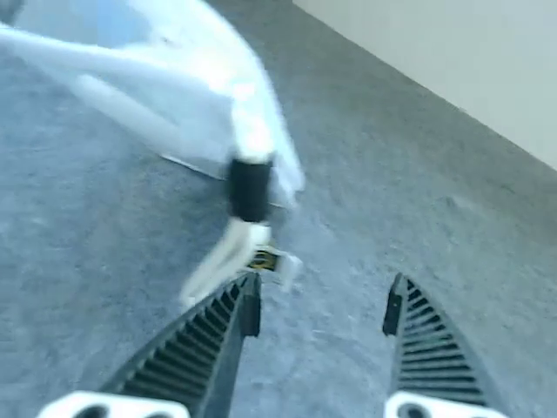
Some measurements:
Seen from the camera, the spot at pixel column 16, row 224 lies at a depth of twenty-six centimetres.
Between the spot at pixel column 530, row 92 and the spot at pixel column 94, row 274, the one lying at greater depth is the spot at pixel column 530, row 92.
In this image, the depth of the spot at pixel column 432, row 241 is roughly thirty-one centimetres.
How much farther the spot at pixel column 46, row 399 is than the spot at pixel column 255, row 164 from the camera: eight centimetres.
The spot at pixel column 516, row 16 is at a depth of thirty-four centimetres.
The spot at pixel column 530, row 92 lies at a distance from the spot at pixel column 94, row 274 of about forty centimetres.
